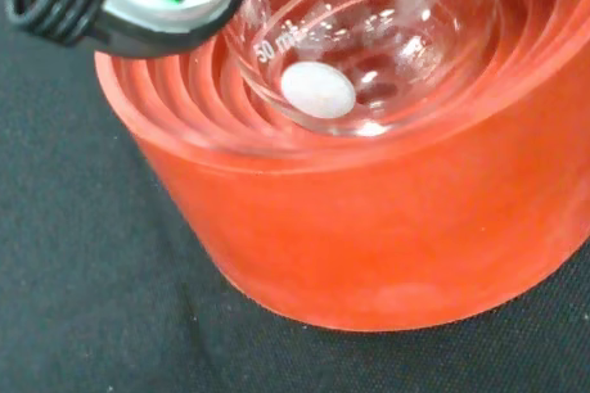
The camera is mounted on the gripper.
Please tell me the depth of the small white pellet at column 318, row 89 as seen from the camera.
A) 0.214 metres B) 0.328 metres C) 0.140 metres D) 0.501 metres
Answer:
C) 0.140 metres
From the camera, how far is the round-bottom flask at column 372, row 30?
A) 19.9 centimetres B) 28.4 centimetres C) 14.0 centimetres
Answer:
C) 14.0 centimetres
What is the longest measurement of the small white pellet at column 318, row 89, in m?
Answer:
0.014 metres.
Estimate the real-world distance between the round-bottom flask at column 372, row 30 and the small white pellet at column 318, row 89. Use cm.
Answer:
1.4 centimetres.
